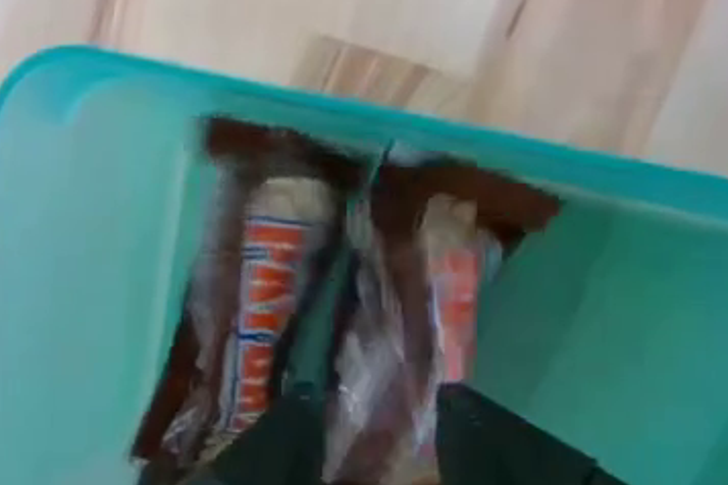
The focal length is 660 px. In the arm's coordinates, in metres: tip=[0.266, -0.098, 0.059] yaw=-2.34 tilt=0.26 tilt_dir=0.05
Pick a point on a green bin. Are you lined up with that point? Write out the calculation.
Green bin: at (684, 310)
Going straight down, the gripper lands at: (398, 353)
Gap right in the picture ≈ 0.067 m
Gap up in the picture ≈ 0.005 m
Picture right, in the arm's axes = (cos(yaw), sin(yaw)) = (cos(-2.34), sin(-2.34)) = (-0.696, -0.718)
Picture up, in the arm's axes = (-sin(yaw), cos(yaw)) = (0.718, -0.696)
Move = gap right × picture right + gap up × picture up = 0.067 × (-0.696, -0.718) + 0.005 × (0.718, -0.696) = (-0.043, -0.052) m
Target = tip + move = (0.266, -0.098) + (-0.043, -0.052) = (0.223, -0.150) m
Distance to move = √((-0.043)² + (-0.052)²) = 0.067 m
Lined up (within 0.02 m)? 0.067 ≥ 0.02, so no
